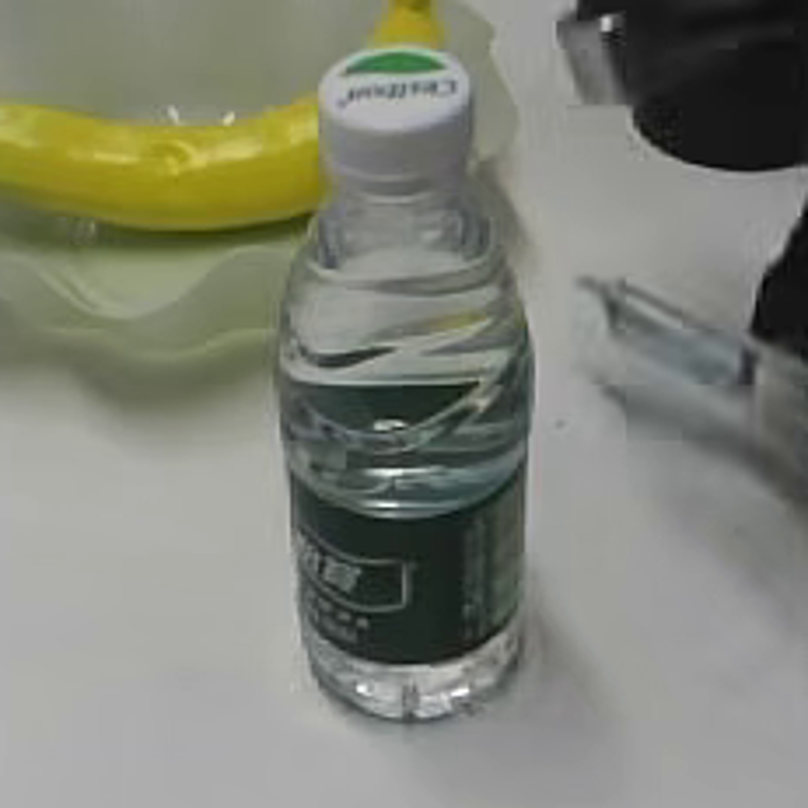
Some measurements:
Q1. the white cap near (393, 103), width
In cm, please.
A1. 2.9 centimeters

Q2. Quick check: width of the bottle near (400, 365)? In cm, please.
A2. 5.4 centimeters

Q3. Calculate the distance from the white cap near (393, 103) to the bottle near (400, 365). In cm, please.
A3. 5.2 centimeters

Q4. Let me know the depth of the bottle near (400, 365). In cm, please.
A4. 35.0 centimeters

Q5. Find the distance between the white cap near (393, 103) and the camera. In cm, please.
A5. 32.8 centimeters

